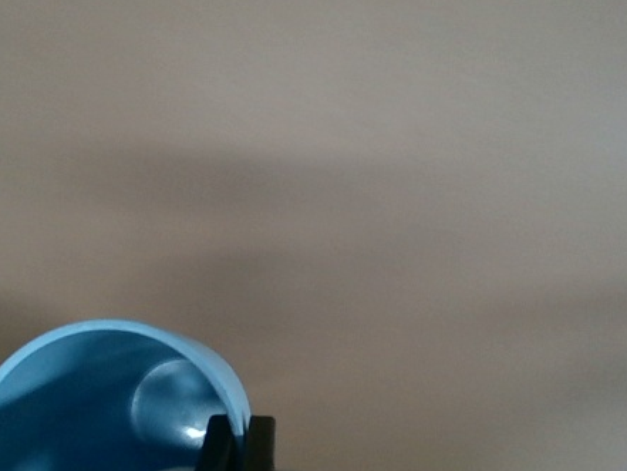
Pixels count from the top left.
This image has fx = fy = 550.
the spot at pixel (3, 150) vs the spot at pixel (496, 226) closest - the spot at pixel (3, 150)
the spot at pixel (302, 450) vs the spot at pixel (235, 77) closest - the spot at pixel (235, 77)
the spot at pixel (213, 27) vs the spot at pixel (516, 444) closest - the spot at pixel (213, 27)
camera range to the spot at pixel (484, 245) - 44.1 centimeters
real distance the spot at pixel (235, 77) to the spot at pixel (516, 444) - 41.9 centimeters
